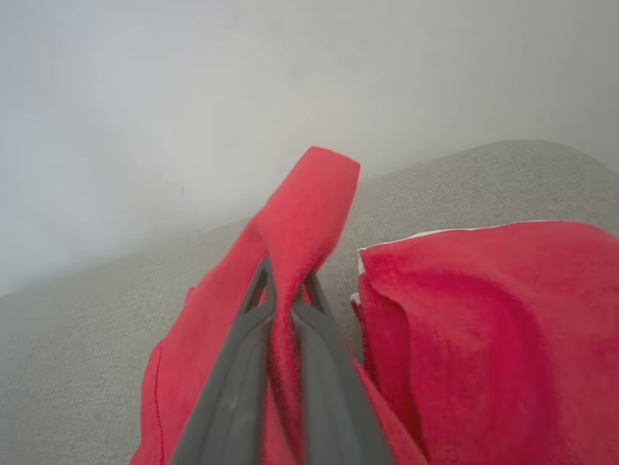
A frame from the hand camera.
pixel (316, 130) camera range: 0.43 meters
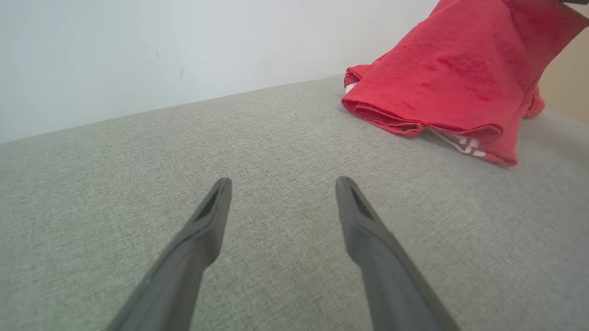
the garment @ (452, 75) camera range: 0.28 meters
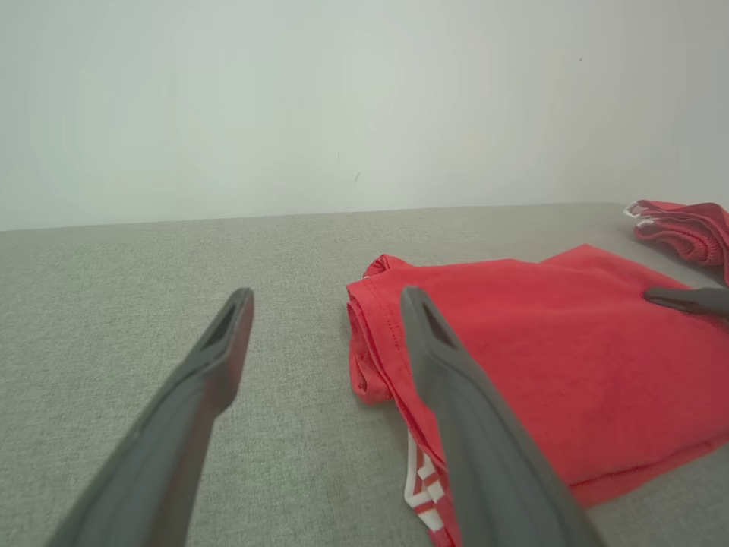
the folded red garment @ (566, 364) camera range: 0.22 meters
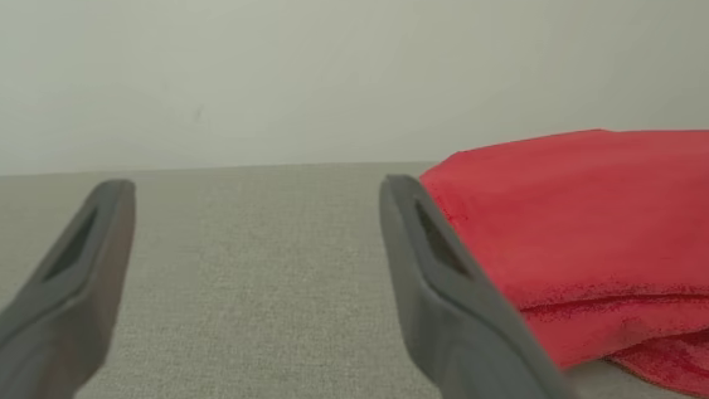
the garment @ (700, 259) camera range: 0.28 meters
